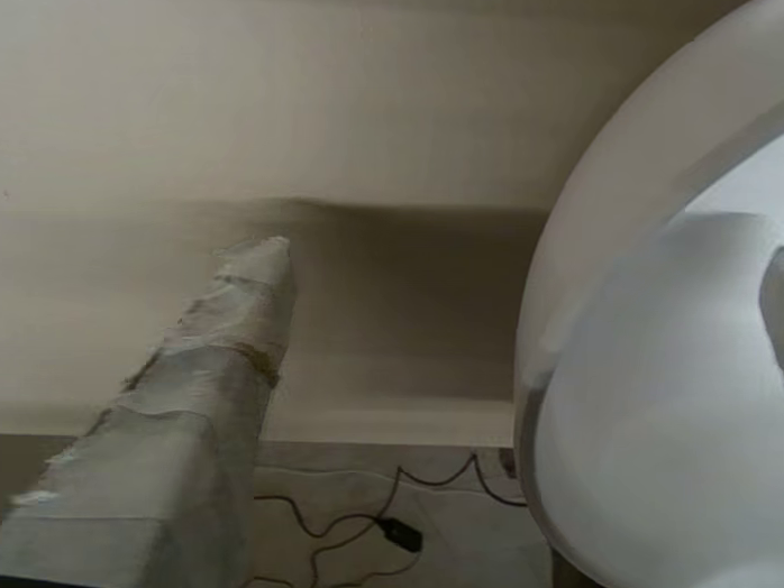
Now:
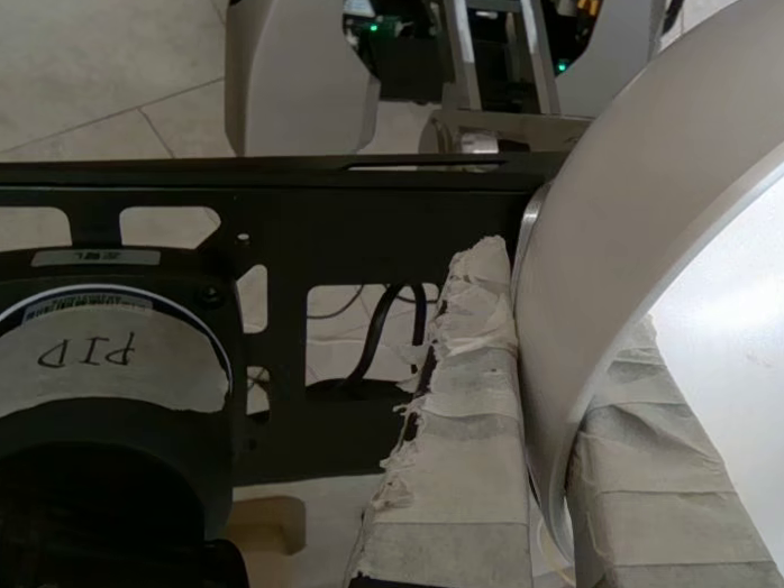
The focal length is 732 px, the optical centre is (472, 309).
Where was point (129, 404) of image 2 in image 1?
out of view
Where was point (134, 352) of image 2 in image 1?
out of view
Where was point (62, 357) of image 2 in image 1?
out of view
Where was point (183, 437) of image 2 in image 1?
out of view
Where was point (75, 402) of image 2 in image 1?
out of view
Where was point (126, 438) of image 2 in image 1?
out of view
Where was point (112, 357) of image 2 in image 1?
out of view
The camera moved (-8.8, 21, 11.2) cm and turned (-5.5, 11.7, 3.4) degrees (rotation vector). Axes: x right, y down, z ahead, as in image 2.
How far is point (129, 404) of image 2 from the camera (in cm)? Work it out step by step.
In image 1: out of view, so can't triangulate
Estimated depth ≈ 21.2 cm
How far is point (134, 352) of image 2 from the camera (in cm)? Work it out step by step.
In image 1: out of view, so can't triangulate
Estimated depth ≈ 23.1 cm
